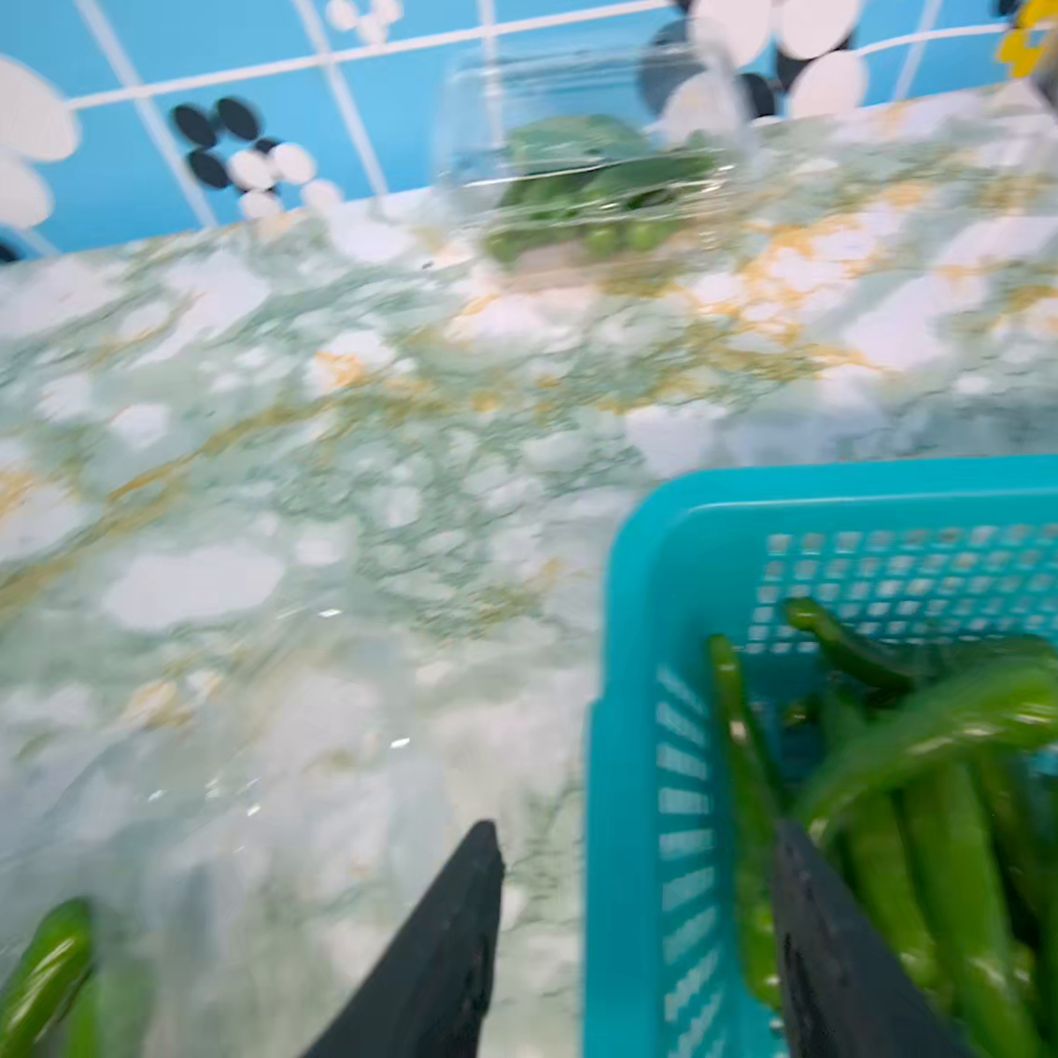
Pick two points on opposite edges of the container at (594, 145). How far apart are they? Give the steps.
Physical size ≈ 14.8 cm
Opposite edges: (579, 48), (606, 275)
Size in the image = sqrt((606 - 579)^2 + (275 - 48)^2) = 229 px
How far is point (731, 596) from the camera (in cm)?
20.8
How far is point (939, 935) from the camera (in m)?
0.158
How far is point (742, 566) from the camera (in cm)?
19.6
